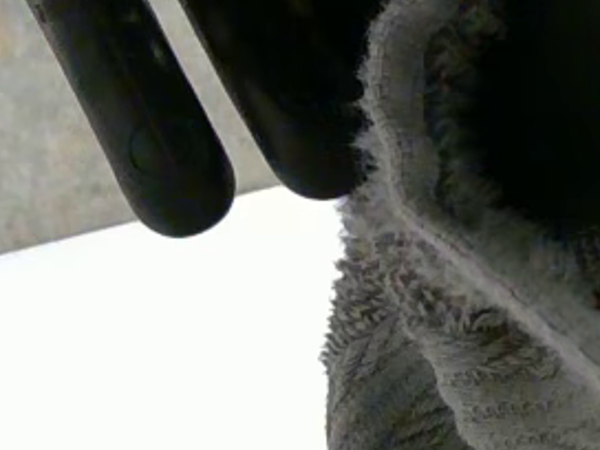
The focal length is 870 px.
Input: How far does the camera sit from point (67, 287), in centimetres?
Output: 56.6 centimetres.
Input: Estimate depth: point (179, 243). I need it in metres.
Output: 0.602 metres.
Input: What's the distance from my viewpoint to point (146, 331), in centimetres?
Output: 49.6 centimetres.
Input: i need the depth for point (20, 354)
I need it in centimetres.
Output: 49.5 centimetres.
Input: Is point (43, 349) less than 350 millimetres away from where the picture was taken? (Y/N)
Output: N.
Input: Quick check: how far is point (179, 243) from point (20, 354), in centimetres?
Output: 14.0 centimetres.
